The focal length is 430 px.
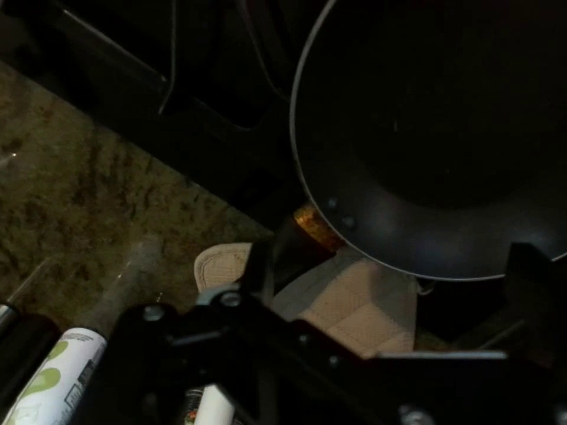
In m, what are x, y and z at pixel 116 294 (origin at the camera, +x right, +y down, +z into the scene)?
(-0.173, 0.085, 0.460)

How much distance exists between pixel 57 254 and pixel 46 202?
61mm

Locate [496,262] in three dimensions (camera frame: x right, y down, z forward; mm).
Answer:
(143, 34, 283)

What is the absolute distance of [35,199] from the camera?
410 mm

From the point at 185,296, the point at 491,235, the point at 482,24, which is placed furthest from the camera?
the point at 185,296

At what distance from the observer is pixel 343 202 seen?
10.86 inches

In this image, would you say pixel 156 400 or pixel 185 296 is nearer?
pixel 156 400

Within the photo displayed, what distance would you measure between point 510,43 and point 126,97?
26.5cm

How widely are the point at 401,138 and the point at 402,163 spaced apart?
0.018m

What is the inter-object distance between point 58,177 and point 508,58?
1.204 feet

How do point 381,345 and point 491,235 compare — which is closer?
point 491,235

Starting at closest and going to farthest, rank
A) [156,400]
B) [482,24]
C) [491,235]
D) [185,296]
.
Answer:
1. [156,400]
2. [482,24]
3. [491,235]
4. [185,296]

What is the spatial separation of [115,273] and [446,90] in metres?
0.352

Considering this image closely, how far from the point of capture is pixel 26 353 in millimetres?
462

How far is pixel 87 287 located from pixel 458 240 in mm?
369

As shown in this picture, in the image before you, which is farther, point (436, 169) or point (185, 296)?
point (185, 296)

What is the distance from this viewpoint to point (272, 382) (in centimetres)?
9.6

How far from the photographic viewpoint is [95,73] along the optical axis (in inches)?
12.85

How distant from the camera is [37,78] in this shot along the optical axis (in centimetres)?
34.0

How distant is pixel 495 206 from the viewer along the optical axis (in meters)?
0.294

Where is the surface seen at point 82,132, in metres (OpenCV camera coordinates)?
(-0.165, -0.066, 0.367)

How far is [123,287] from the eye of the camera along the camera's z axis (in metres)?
0.454

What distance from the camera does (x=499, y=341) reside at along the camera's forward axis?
1.350 ft
